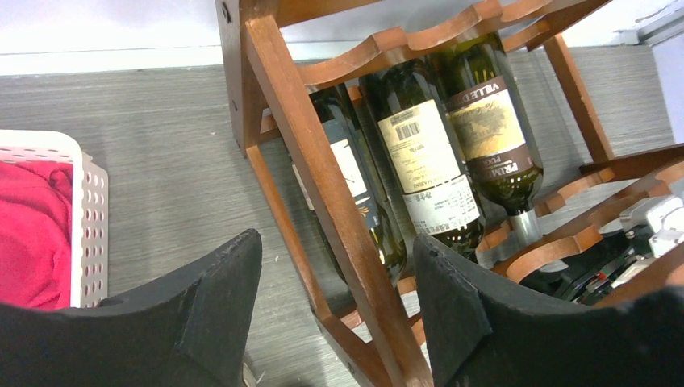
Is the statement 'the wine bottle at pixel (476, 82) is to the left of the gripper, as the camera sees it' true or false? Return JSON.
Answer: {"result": "false"}
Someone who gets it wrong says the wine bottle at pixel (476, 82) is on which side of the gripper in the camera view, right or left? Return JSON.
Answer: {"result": "left"}
